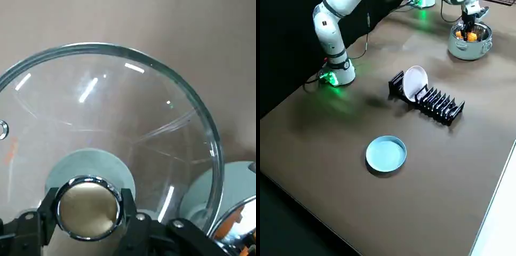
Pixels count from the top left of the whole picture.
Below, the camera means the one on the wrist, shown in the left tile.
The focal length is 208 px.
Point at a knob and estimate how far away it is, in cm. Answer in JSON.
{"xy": [88, 207], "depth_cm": 12.1}
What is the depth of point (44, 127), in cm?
22.8
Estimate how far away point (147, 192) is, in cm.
43.8
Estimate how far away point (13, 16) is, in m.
0.404
